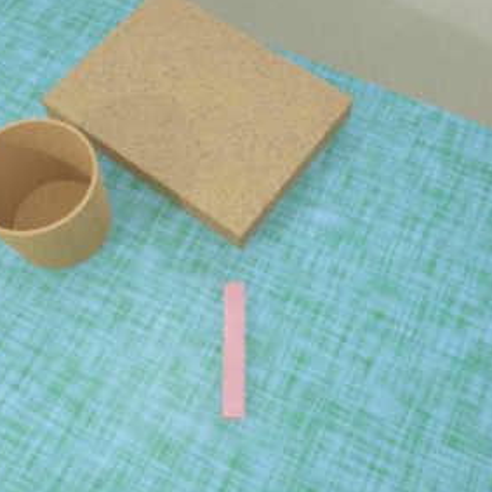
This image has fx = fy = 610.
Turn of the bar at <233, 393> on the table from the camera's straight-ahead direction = 0°
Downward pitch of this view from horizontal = 67°
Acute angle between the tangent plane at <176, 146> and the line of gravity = 90°
